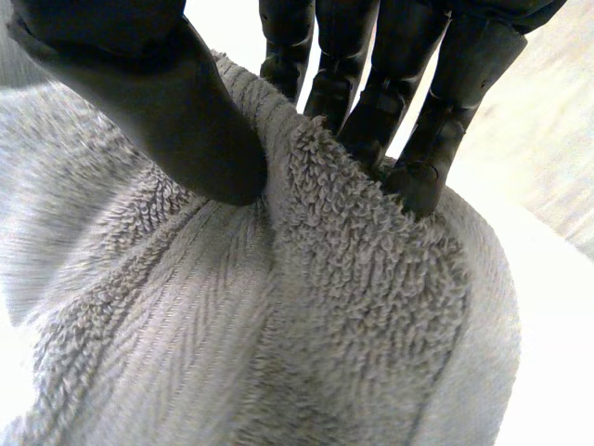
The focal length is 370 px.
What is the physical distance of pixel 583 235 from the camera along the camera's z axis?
0.49 metres

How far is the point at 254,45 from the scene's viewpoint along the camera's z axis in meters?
0.74

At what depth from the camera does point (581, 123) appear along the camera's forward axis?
490 mm

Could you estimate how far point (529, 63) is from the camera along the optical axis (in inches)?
21.25

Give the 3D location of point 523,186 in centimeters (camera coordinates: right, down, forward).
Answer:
(35.2, -5.1, 55.4)

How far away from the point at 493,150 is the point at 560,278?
0.24 metres

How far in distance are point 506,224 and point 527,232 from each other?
31mm

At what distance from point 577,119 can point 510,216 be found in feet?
0.50

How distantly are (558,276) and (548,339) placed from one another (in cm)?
12.5

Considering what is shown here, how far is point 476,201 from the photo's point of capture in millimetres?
543

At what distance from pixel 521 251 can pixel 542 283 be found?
0.181ft

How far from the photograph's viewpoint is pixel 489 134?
1.953ft

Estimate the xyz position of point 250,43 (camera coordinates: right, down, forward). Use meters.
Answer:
(-0.089, -0.360, 0.741)

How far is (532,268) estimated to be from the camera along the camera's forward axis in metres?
0.44

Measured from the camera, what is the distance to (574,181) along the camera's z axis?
1.640ft

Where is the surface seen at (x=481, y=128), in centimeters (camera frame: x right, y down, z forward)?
(31.3, -15.2, 60.7)

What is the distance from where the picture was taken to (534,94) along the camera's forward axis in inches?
21.13
